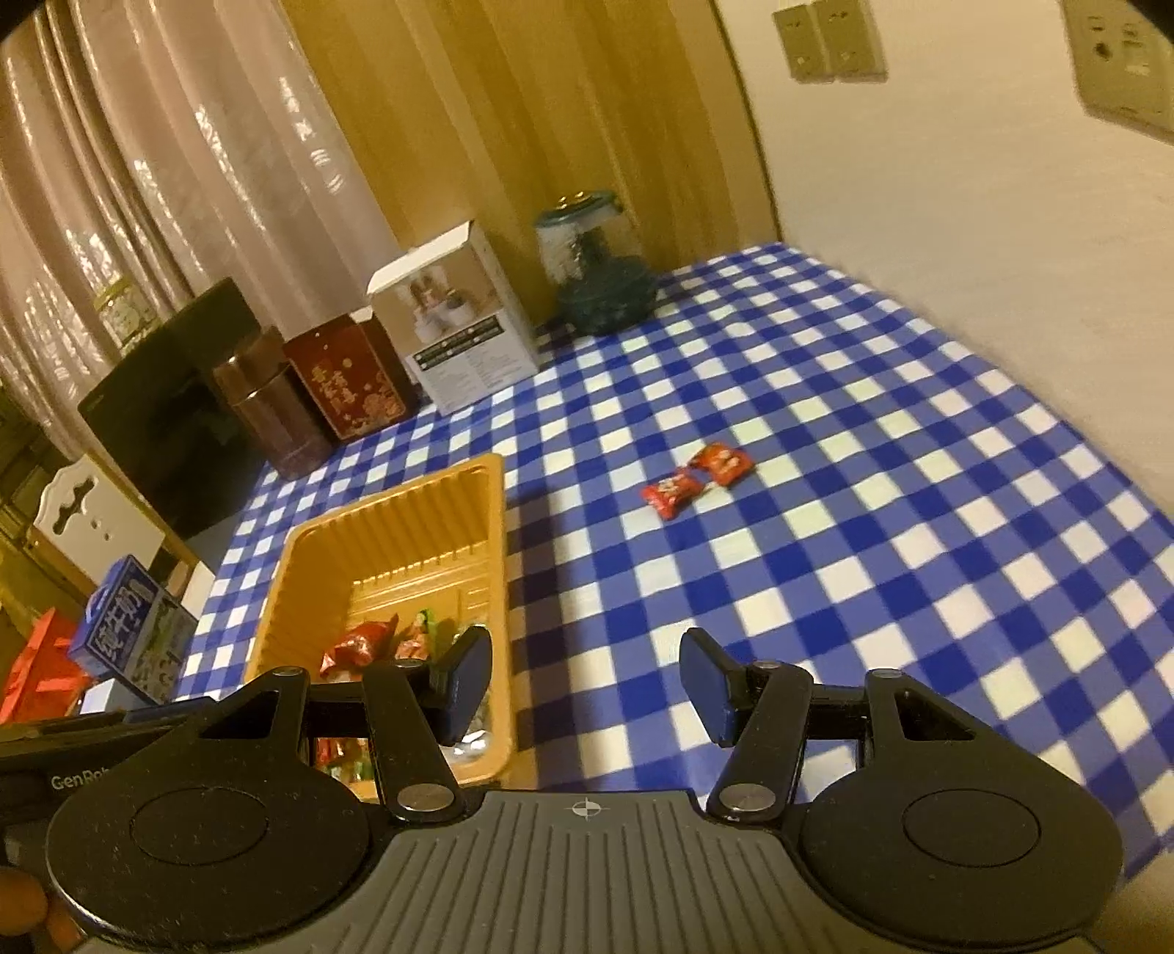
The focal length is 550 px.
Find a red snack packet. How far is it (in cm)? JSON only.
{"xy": [674, 492], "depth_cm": 40.1}
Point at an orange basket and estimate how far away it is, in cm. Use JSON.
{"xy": [425, 544], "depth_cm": 46.7}
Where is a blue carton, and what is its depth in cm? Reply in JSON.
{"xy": [136, 634], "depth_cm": 74.0}
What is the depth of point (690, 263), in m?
0.73
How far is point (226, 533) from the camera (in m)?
0.95
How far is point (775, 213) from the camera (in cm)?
68.9
